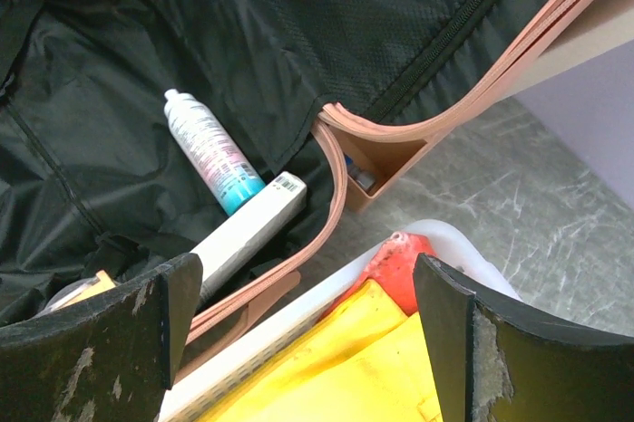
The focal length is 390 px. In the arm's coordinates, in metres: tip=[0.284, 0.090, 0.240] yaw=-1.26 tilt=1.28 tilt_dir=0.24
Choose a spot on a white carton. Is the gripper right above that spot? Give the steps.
White carton: pixel (249, 230)
Going straight down, the gripper lands at: (270, 315)
Offset right in the picture ≈ -0.017 m
Offset up in the picture ≈ 0.071 m
Picture right, in the arm's axes = (cos(yaw), sin(yaw)) = (cos(-1.26), sin(-1.26)) = (0.306, -0.952)
Picture up, in the arm's axes = (-sin(yaw), cos(yaw)) = (0.952, 0.306)
Move = offset right × picture right + offset up × picture up = -0.017 × (0.306, -0.952) + 0.071 × (0.952, 0.306) = (0.062, 0.038) m
New position = tip + move = (0.284, 0.090) + (0.062, 0.038) = (0.346, 0.128) m
Distance to move = √(0.062² + 0.038²) = 0.073 m
Lined up (within 0.02 m)? 0.073 ≥ 0.02, so no
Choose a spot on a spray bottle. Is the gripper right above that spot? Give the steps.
Spray bottle: pixel (208, 154)
Going straight down, the gripper lands at: (270, 315)
Offset right in the picture ≈ -0.060 m
Offset up in the picture ≈ 0.151 m
Picture right, in the arm's axes = (cos(yaw), sin(yaw)) = (cos(-1.26), sin(-1.26)) = (0.306, -0.952)
Picture up, in the arm's axes = (-sin(yaw), cos(yaw)) = (0.952, 0.306)
Move = offset right × picture right + offset up × picture up = -0.060 × (0.306, -0.952) + 0.151 × (0.952, 0.306) = (0.125, 0.103) m
New position = tip + move = (0.284, 0.090) + (0.125, 0.103) = (0.409, 0.193) m
Distance to move = √(0.125² + 0.103²) = 0.162 m
Lined up (within 0.02 m)? 0.162 ≥ 0.02, so no
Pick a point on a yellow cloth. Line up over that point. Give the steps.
Yellow cloth: pixel (367, 362)
Going straight down, the gripper lands at: (270, 315)
Offset right in the picture ≈ 0.070 m
Offset up in the picture ≈ -0.029 m
Picture right, in the arm's axes = (cos(yaw), sin(yaw)) = (cos(-1.26), sin(-1.26)) = (0.306, -0.952)
Picture up, in the arm's axes = (-sin(yaw), cos(yaw)) = (0.952, 0.306)
Move = offset right × picture right + offset up × picture up = 0.070 × (0.306, -0.952) + (-0.029) × (0.952, 0.306) = (-0.006, -0.076) m
New position = tip + move = (0.284, 0.090) + (-0.006, -0.076) = (0.278, 0.014) m
Distance to move = √((-0.006)² + (-0.076)²) = 0.076 m
Lined up before moving (within 0.02 m)? 0.076 ≥ 0.02, so no
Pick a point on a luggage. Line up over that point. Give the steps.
Luggage: pixel (67, 118)
Going straight down, the gripper lands at: (270, 315)
Offset right in the picture ≈ -0.195 m
Offset up in the picture ≈ 0.190 m
Picture right, in the arm's axes = (cos(yaw), sin(yaw)) = (cos(-1.26), sin(-1.26)) = (0.306, -0.952)
Picture up, in the arm's axes = (-sin(yaw), cos(yaw)) = (0.952, 0.306)
Move = offset right × picture right + offset up × picture up = -0.195 × (0.306, -0.952) + 0.190 × (0.952, 0.306) = (0.121, 0.244) m
New position = tip + move = (0.284, 0.090) + (0.121, 0.244) = (0.405, 0.334) m
Distance to move = √(0.121² + 0.244²) = 0.272 m
Lined up before moving (within 0.02 m)? 0.272 ≥ 0.02, so no
